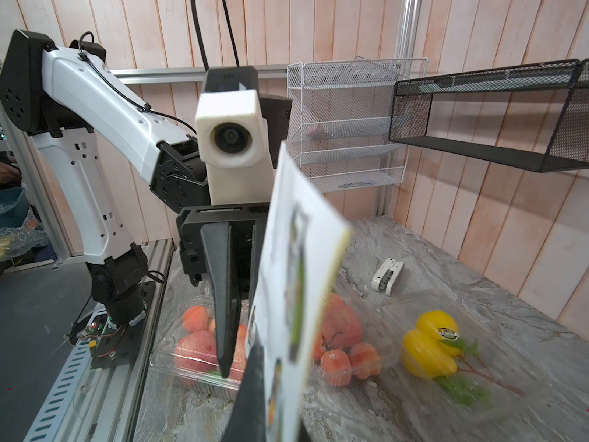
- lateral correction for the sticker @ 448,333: Right.
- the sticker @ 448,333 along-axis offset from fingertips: 184 mm.
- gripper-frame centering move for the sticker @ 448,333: Right: 257 mm, then down: 205 mm.
